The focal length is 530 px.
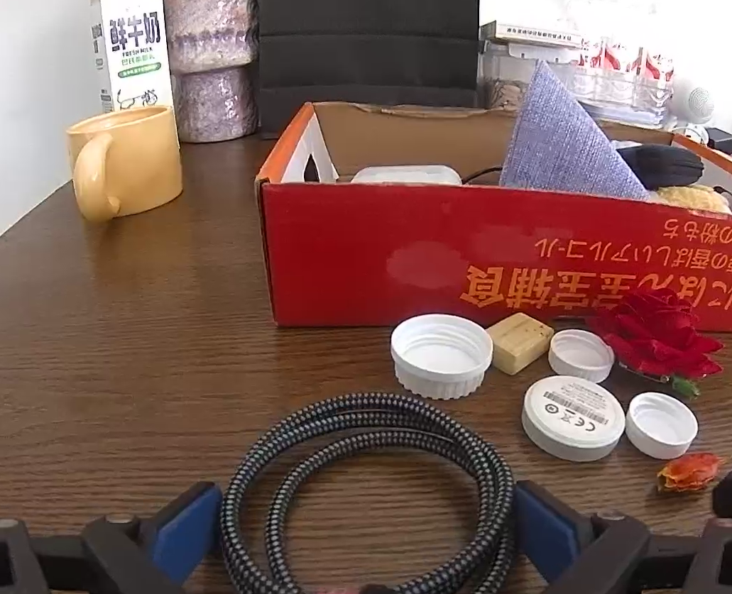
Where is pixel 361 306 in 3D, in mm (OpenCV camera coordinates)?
(-2, 4, 239)

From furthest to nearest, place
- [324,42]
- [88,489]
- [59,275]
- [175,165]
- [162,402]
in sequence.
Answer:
[324,42] > [175,165] > [59,275] > [162,402] > [88,489]

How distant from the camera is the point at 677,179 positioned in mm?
287

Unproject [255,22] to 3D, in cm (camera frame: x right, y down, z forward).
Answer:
(-13.0, -33.4, 56.9)

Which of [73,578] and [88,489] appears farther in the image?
[88,489]

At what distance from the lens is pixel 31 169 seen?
0.710m

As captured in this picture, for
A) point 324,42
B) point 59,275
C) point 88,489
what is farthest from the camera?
point 324,42

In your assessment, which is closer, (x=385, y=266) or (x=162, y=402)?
(x=162, y=402)

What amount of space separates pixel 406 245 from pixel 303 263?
0.045 m

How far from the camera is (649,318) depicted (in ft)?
0.657

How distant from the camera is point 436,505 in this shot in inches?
6.25

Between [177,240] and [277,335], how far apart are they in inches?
5.83

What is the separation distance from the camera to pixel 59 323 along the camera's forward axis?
256 millimetres

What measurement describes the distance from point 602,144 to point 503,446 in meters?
0.171

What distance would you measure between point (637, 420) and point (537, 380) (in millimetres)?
48

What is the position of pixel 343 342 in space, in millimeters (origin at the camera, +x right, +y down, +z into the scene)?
(-10, 20, 238)

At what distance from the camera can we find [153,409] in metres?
0.198

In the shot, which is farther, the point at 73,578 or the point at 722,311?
the point at 722,311

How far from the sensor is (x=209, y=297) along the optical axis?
0.907 feet

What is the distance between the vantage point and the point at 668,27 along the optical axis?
618mm

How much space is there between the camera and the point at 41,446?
178 millimetres

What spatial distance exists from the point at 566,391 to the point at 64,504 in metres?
0.192

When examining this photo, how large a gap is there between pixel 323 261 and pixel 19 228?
338mm
